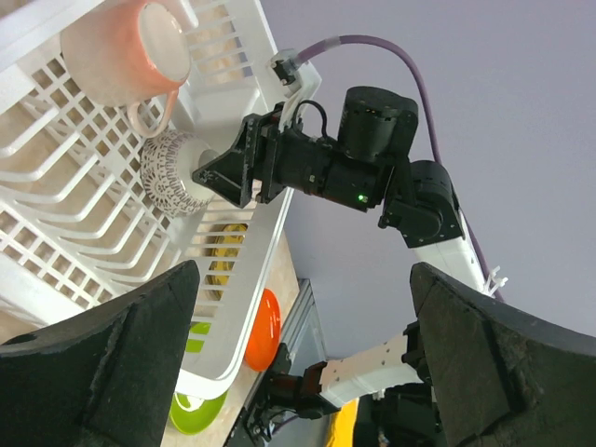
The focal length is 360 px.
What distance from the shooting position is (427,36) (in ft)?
2.068

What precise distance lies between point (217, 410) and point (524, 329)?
0.554 m

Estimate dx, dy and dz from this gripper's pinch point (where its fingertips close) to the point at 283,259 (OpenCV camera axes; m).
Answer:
(-0.045, 0.061, 0.683)

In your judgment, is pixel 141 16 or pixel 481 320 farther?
pixel 141 16

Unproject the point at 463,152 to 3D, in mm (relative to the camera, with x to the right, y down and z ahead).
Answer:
(308, -138, 693)

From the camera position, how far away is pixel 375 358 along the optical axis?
57.7 cm

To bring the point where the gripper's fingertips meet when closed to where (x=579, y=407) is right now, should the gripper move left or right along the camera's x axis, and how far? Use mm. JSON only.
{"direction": "right", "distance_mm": 44}

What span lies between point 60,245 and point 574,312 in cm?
94.4

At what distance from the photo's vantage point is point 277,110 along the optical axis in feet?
1.271

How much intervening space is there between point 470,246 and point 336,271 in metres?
0.562

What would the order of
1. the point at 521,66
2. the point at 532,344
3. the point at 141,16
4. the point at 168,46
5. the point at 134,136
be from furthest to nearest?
the point at 521,66, the point at 134,136, the point at 168,46, the point at 141,16, the point at 532,344

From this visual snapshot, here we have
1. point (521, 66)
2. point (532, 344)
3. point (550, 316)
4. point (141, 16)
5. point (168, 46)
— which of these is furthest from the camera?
point (550, 316)

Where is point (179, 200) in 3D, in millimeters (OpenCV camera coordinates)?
(-150, -29, 442)

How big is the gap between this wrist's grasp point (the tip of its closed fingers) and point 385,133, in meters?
0.219

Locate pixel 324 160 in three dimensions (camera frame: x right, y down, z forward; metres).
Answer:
(0.022, -0.064, 0.368)

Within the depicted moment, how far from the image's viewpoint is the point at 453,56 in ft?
2.071

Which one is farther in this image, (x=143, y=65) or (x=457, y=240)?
(x=457, y=240)

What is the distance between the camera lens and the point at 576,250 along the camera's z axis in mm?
715

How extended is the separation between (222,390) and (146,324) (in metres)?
0.264

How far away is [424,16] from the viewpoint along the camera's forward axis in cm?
61.9

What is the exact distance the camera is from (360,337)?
3.327 feet

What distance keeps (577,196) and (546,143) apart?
0.122 m

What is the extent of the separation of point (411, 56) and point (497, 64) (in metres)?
0.146

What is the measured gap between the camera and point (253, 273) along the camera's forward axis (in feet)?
1.378

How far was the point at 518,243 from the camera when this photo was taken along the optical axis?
746mm

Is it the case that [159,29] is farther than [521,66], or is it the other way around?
[521,66]

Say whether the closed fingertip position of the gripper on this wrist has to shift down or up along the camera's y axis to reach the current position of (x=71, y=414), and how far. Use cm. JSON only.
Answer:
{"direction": "down", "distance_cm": 1.8}
